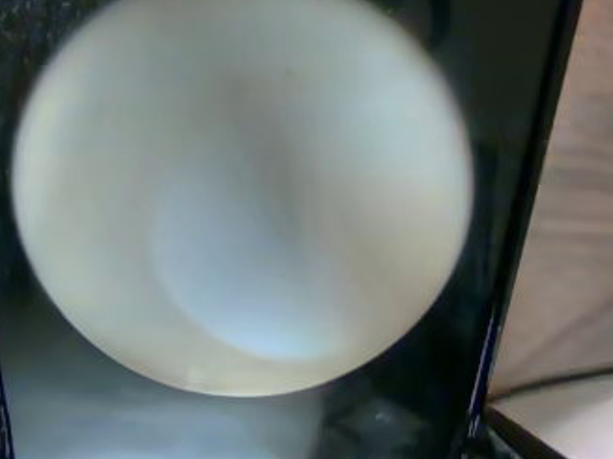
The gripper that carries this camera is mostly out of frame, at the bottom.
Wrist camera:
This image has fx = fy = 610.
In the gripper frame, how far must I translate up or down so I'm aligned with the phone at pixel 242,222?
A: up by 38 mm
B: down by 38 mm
A
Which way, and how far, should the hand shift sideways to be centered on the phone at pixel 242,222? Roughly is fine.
Right by 1 mm
